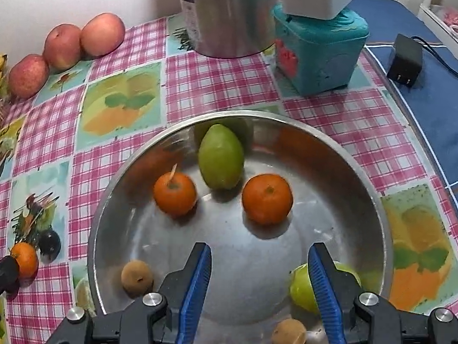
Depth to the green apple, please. 165 millimeters.
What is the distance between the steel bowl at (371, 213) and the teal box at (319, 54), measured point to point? 148 millimeters.
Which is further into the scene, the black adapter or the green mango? The black adapter.
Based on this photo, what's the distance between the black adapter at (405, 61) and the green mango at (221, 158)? 245 millimeters.
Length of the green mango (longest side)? 56 millimeters.
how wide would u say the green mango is 38 millimeters.
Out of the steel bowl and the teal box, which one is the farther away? The teal box.
